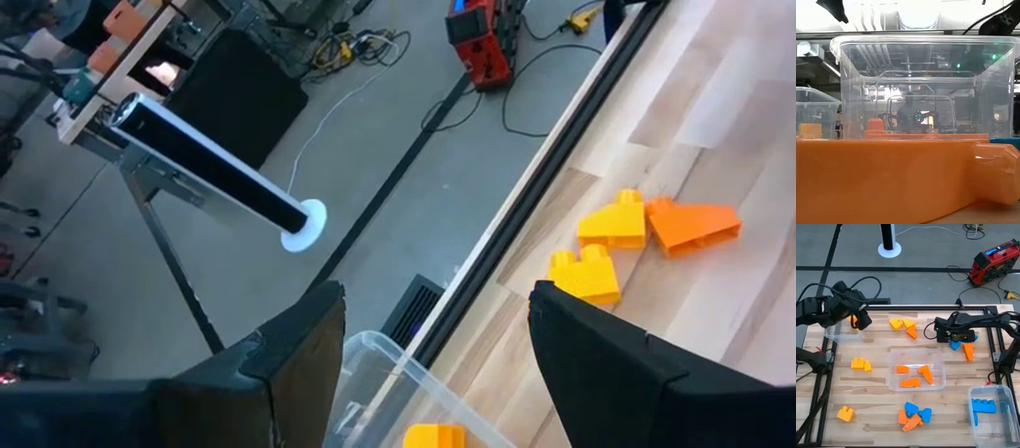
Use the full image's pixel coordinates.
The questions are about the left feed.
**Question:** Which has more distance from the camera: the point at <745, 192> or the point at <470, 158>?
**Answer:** point at <470, 158>

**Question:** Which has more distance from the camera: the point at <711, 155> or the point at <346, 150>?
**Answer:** point at <346, 150>

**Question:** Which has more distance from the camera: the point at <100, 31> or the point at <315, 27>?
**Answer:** point at <315, 27>

